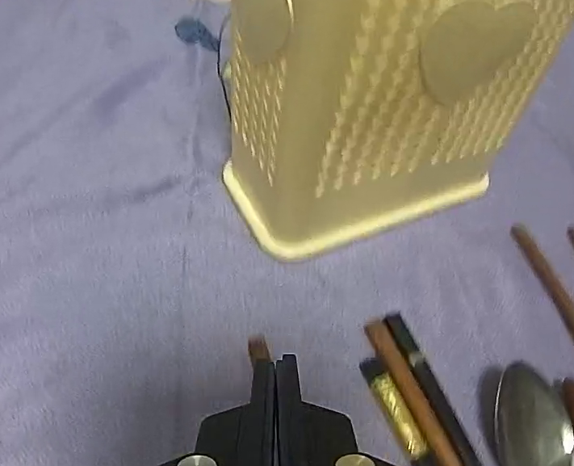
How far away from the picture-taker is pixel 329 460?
0.080 metres

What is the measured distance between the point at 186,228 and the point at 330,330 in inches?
2.95

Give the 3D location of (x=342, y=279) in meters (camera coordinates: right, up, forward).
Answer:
(0.023, -0.019, 0.204)

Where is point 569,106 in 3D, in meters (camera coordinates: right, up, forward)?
(0.216, 0.098, 0.326)

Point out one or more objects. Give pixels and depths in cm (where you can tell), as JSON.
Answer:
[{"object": "brown wooden chopstick", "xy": [258, 351]}, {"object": "beige perforated utensil holder", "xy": [395, 90], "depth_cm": 15.5}]

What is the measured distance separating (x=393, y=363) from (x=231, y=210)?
97 millimetres

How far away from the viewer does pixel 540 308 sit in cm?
20.7

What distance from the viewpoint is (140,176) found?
22.5cm

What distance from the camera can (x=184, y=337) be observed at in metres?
0.178

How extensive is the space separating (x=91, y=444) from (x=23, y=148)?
158 millimetres

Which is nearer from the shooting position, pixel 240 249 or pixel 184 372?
pixel 184 372

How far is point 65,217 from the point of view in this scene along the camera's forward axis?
0.205 m

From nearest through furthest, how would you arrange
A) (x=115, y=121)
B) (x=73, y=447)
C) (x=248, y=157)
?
(x=73, y=447)
(x=248, y=157)
(x=115, y=121)

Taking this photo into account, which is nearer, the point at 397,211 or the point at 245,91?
the point at 245,91

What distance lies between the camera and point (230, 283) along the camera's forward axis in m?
0.196

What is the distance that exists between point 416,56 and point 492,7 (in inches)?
1.25

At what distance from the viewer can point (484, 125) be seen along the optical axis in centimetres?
20.3

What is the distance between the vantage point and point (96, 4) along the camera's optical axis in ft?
1.094
